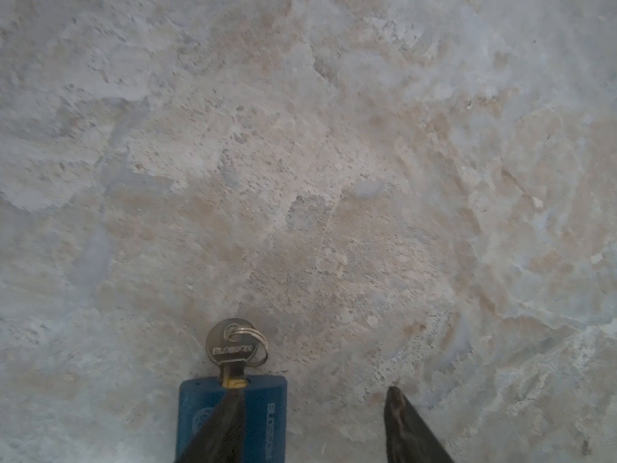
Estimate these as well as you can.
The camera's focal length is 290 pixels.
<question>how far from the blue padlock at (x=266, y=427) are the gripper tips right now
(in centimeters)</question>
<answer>about 1.9 cm</answer>
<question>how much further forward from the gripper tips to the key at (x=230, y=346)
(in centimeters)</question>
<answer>about 1.9 cm</answer>
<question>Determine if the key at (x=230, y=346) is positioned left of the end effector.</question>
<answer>yep</answer>
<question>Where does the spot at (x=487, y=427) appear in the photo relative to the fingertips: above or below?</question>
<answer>below</answer>
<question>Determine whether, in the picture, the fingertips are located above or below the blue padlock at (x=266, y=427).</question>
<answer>above</answer>
